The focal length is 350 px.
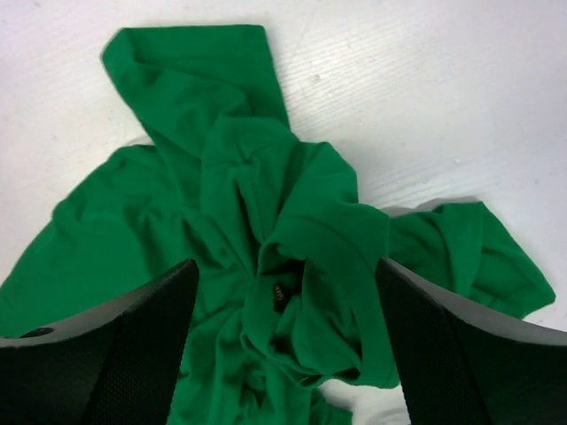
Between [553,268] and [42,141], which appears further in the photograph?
[42,141]

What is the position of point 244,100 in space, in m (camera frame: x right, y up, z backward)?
(-0.031, 0.079, -0.235)

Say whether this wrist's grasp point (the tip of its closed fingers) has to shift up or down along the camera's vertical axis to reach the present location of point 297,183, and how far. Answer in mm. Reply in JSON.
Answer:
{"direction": "up", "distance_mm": 38}

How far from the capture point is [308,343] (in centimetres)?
18.8

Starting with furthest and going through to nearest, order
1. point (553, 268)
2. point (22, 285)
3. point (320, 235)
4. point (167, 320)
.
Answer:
point (22, 285), point (553, 268), point (320, 235), point (167, 320)

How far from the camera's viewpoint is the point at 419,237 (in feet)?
0.811

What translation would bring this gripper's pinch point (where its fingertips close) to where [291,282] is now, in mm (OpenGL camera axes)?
(2, -24, -77)

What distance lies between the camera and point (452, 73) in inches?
9.30

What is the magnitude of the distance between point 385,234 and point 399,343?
0.063 meters

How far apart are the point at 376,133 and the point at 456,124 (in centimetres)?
5.5

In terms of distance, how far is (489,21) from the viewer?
227mm

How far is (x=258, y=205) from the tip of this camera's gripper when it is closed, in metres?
0.080

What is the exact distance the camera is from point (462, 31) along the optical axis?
9.05 inches

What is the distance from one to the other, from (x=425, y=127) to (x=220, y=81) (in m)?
0.147

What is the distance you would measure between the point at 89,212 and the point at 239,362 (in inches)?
6.71

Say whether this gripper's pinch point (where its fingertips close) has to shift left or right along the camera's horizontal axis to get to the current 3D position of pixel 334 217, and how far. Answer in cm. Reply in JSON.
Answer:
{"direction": "right", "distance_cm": 2.4}

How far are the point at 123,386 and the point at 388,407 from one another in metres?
0.277

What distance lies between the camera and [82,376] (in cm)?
6.9

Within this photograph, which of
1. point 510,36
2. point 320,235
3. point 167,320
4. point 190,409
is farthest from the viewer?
point 190,409

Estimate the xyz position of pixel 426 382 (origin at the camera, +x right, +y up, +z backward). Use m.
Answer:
(0.039, -0.048, -0.100)

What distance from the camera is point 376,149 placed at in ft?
0.830

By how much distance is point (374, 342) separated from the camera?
6.80 inches

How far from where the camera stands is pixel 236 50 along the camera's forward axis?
9.30 inches

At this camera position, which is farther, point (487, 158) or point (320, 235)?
point (487, 158)

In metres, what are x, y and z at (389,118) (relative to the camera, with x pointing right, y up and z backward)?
(0.070, 0.071, -0.247)

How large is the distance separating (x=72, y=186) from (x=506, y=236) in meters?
0.341

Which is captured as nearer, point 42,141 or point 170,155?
point 170,155
